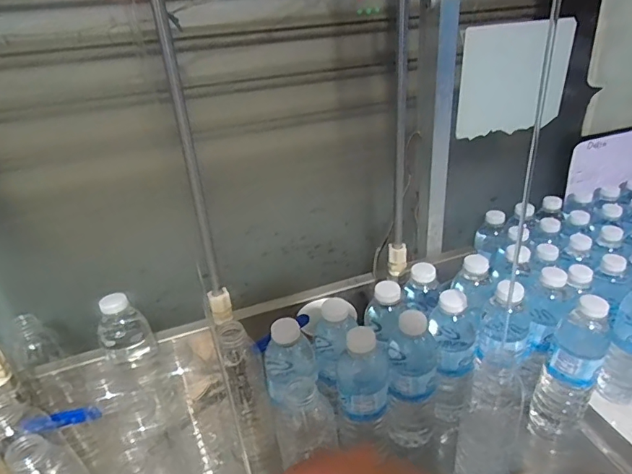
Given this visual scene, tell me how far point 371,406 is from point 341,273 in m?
0.342

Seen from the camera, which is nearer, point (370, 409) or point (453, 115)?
point (370, 409)

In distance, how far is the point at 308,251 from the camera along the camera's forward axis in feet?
2.586

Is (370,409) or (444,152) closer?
(370,409)

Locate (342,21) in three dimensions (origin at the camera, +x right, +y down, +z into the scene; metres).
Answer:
(0.046, -0.368, 0.789)

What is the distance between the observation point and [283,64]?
32.25 inches

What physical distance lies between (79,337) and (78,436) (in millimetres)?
141

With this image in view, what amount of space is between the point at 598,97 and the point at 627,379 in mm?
461

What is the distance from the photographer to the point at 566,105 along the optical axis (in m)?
0.761

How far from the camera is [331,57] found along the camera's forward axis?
2.797 feet

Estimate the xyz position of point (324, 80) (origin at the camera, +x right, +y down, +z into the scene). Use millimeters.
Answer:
(17, -286, 849)

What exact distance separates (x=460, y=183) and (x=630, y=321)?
0.327 metres

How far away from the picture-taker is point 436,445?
61.3cm

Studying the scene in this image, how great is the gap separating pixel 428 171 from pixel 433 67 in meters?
0.162

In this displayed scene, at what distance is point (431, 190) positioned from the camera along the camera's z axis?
758mm

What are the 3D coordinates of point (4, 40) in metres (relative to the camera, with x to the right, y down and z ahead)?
(-0.375, -0.237, 0.586)

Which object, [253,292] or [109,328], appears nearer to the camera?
[109,328]

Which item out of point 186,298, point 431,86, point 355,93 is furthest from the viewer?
point 355,93

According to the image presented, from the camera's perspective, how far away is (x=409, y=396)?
53.3cm

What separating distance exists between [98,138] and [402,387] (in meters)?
0.597

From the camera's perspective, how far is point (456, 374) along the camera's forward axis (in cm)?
56.2

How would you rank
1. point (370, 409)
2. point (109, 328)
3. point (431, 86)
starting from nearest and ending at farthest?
point (370, 409)
point (109, 328)
point (431, 86)

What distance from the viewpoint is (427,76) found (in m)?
0.687
